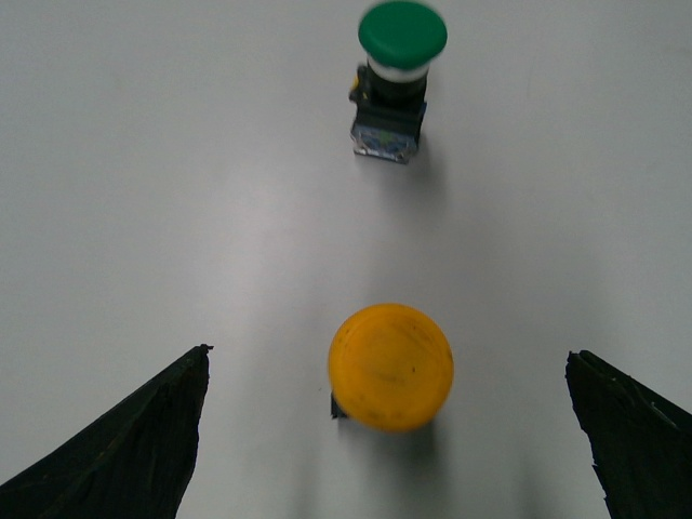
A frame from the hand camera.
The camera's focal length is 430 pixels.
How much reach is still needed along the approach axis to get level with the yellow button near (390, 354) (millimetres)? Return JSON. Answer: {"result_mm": 20}
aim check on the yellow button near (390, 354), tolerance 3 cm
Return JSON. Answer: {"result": true}
